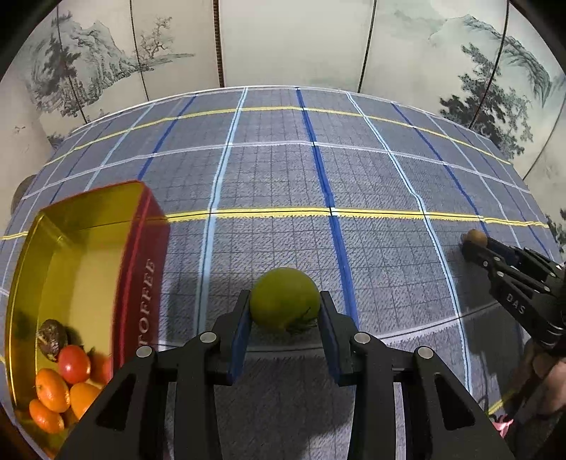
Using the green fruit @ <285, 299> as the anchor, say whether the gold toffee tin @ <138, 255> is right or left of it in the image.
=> left
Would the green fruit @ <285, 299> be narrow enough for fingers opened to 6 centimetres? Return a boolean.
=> true
